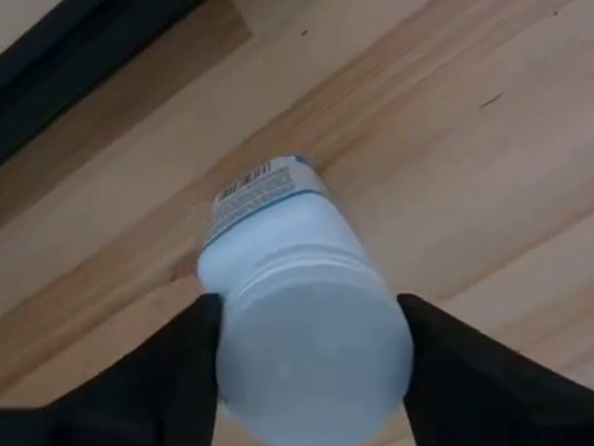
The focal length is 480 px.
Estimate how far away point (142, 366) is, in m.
0.071
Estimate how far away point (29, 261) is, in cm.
17.4
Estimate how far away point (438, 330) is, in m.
0.086
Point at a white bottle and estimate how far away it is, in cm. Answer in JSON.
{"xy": [303, 316], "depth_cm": 8.7}
